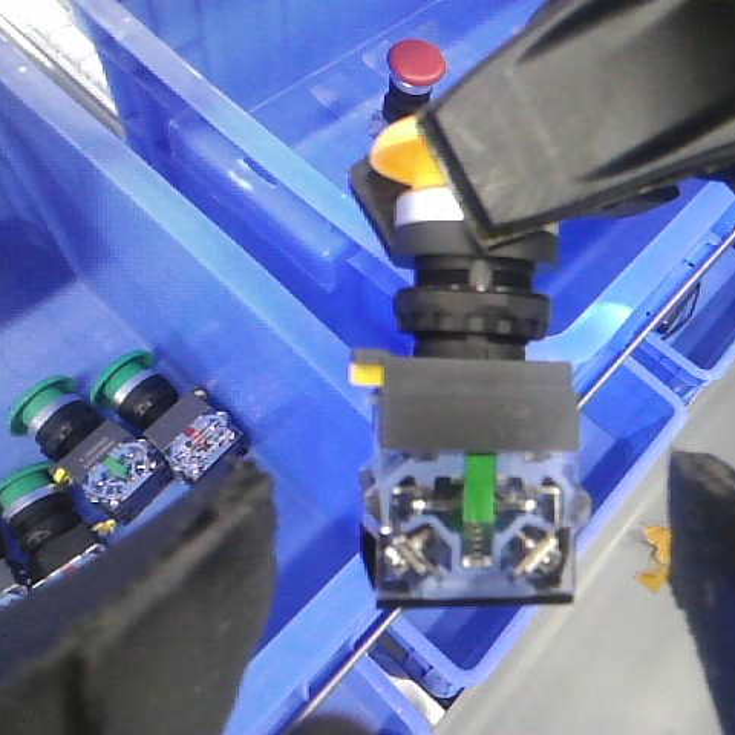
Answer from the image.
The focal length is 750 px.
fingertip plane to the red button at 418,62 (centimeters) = 44
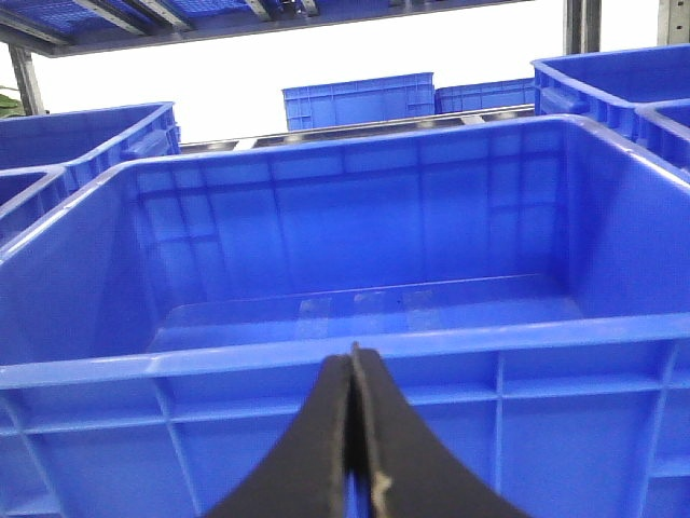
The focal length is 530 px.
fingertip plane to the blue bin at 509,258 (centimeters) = 38
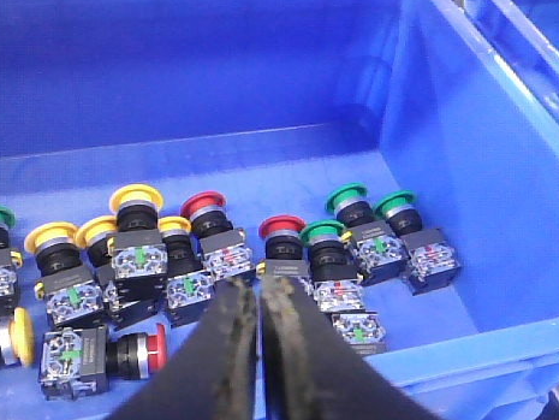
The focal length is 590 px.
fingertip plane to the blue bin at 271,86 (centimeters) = 42
